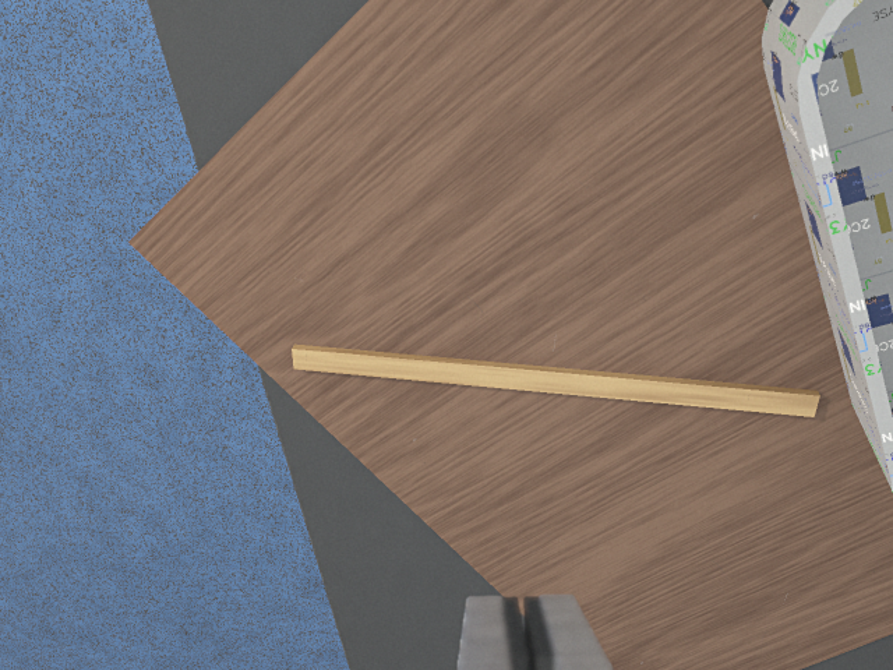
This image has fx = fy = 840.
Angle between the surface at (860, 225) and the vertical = 90 degrees
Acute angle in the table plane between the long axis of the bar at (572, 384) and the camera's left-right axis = 1 degree
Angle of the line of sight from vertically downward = 31 degrees
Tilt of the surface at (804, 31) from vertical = 0 degrees
